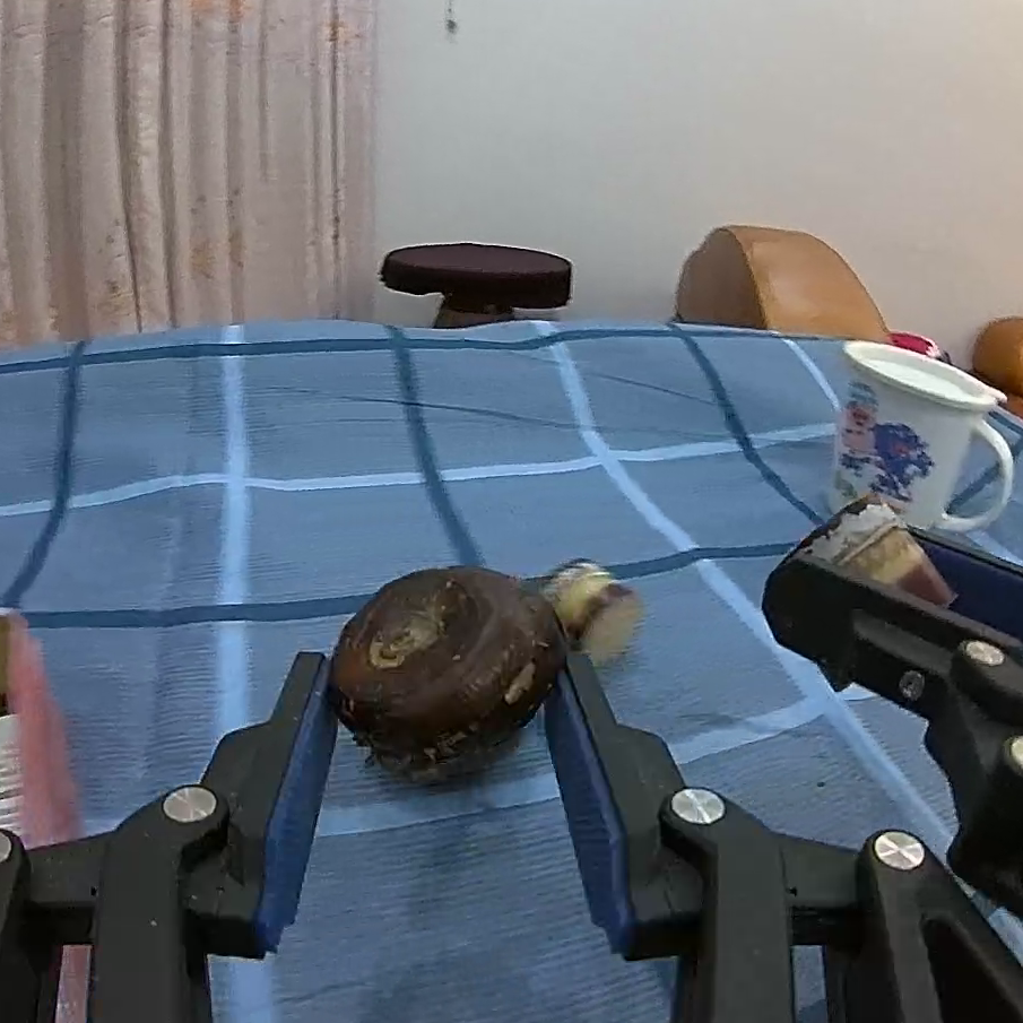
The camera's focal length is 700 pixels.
Operator: Is the dark brown round tuber at x=447, y=660's width under 6.1 cm? Answer yes or no.
Robot: yes
Operator: I'm trying to tell which is farther from the camera, the dark brown round tuber at x=447, y=660 or the blue checked cloth at x=226, y=530.
Robot: the blue checked cloth
